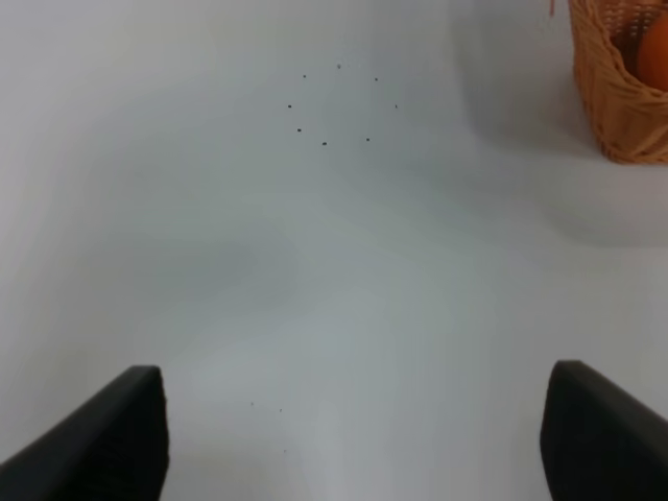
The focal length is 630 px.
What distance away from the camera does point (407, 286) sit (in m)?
0.432

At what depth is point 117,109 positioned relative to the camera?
1.695 feet

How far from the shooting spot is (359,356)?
0.405 meters

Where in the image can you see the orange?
(653,51)

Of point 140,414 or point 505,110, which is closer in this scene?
point 140,414

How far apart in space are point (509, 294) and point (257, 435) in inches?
7.48

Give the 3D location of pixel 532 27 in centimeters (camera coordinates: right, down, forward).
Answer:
(17.4, -20.4, 57.5)

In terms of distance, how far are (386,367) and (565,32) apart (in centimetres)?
36.2

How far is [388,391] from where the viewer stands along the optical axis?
392 mm

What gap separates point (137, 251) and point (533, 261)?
277 millimetres

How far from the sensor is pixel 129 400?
4.11 inches

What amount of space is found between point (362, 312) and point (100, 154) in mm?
241

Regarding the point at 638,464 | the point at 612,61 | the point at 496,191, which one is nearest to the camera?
the point at 638,464

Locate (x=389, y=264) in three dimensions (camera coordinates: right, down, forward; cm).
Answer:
(3.5, 0.7, 44.1)

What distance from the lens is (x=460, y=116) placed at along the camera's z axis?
51.7 cm

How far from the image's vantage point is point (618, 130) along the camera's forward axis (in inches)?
17.72

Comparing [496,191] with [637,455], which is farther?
[496,191]

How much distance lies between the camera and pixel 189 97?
0.525m
